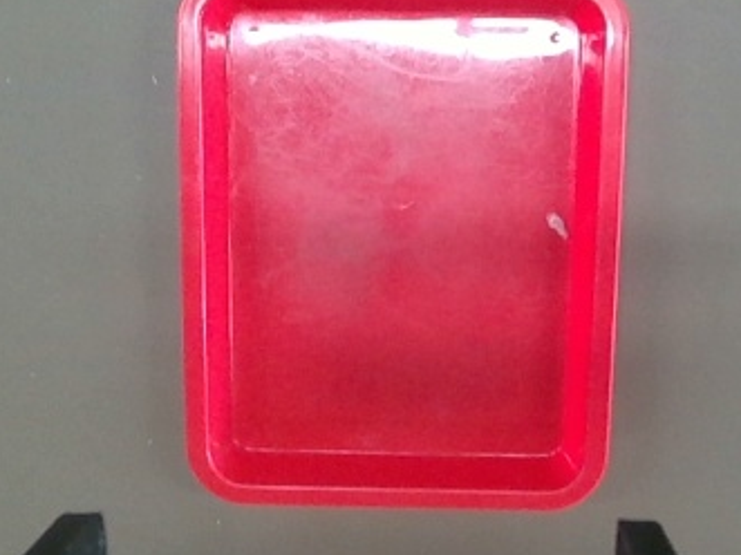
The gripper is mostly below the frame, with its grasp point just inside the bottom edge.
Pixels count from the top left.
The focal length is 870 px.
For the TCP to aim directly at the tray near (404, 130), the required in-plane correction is zero centimetres right and seven centimetres up.
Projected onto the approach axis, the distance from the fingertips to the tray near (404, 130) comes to thirty-nine centimetres.
